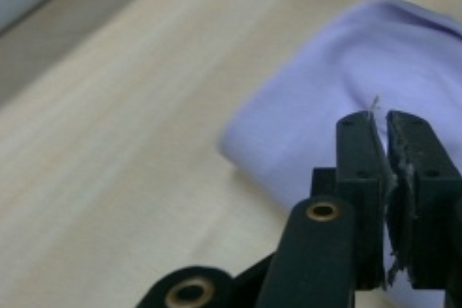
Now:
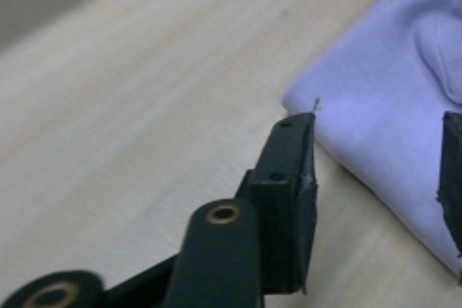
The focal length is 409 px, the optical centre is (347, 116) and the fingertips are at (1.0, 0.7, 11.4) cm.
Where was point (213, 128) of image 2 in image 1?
[151, 198]
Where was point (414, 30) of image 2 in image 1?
[341, 66]
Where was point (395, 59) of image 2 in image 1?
[325, 95]
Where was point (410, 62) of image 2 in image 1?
[339, 98]
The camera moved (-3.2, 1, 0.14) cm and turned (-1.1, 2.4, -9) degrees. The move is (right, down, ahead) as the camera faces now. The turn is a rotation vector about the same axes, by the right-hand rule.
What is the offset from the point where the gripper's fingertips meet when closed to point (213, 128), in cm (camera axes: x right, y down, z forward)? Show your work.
Same point in image 1: (151, 198)
Lens distortion: small
Without the rotation = (151, 198) rotated by (1.1, -2.4, 9) degrees = (120, 158)
Shift in x = 120 - 213 = -93 px
Pixels from centre = 120 - 347 = -227 px
Depth = (focal length · move right - pixels from centre · move ahead) / shift = (409 · (-3.2) - (-227) · 0.14) / (-93) = (-1308.8 - (-31.78)) / (-93) = -1277.02 / (-93) = 13.7 cm
Right of the camera = (x - centre x) · depth / focal length = (213 - 347) · 13.7 / 409 = -4.5 cm
Down from the camera = (y - centre y) · depth / focal length = (128 - 116) · 13.7 / 409 = 0.4 cm
From the fingertips = (right, down, depth) - fingertips = (-4.5, 0.4, 13.7) - (1.0, 0.7, 11.4) = (-5.5, -0.3, 2.3) cm
Between the fingers? no
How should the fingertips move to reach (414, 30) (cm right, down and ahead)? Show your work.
Same point in image 1: (341, 66)
Lens distortion: small
Without the rotation = (341, 66) rotated by (1.1, -2.4, 9) degrees = (332, 56)
Shift in x = 332 - 414 = -82 px
Pixels from centre = 332 - 347 = -15 px
Depth = (focal length · move right - pixels from centre · move ahead) / shift = (409 · (-3.2) - (-15) · 0.14) / (-82) = (-1308.8 - (-2.1)) / (-82) = -1306.7 / (-82) = 15.9 cm
Right of the camera = (x - centre x) · depth / focal length = (414 - 347) · 15.9 / 409 = 2.6 cm
Down from the camera = (y - centre y) · depth / focal length = (30 - 116) · 15.9 / 409 = -3.3 cm
From the fingertips = (right, down, depth) - fingertips = (2.6, -3.3, 15.9) - (1.0, 0.7, 11.4) = (1.6, -4.0, 4.5) cm
Between the fingers? no
